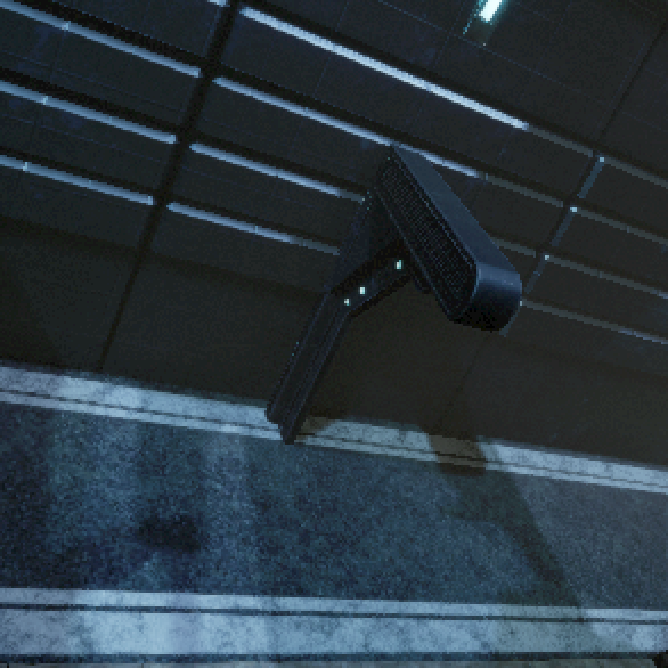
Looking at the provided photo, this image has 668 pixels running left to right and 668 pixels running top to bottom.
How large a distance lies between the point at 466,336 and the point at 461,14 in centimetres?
558

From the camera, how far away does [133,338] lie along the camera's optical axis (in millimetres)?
11430

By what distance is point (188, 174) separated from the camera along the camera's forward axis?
983 cm

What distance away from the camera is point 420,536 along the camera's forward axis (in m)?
11.5

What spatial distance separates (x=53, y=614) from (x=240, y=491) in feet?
9.60

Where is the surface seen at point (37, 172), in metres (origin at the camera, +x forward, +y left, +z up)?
(9.47, 3.66, 2.09)

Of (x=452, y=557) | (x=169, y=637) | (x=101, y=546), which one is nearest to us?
(x=169, y=637)

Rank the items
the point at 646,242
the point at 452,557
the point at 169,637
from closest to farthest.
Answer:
the point at 169,637, the point at 452,557, the point at 646,242

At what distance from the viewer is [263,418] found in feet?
40.4

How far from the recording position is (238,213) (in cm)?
1033

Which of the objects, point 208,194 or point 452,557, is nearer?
point 208,194

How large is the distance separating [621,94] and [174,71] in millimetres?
6665

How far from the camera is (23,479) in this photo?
31.8 feet

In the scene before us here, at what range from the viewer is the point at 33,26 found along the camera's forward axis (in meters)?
8.42

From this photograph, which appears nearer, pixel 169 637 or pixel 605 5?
pixel 169 637

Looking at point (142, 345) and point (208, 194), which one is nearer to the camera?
point (208, 194)

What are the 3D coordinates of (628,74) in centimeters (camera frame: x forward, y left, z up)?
(1037, -456, 402)

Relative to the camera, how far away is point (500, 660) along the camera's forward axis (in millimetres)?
10175

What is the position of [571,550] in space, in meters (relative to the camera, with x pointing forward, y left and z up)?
(12.56, -4.05, -3.57)

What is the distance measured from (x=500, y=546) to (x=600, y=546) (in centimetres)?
227

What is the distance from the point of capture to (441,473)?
1294 centimetres

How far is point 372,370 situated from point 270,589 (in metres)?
4.19

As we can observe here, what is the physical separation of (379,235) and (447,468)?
5144 mm
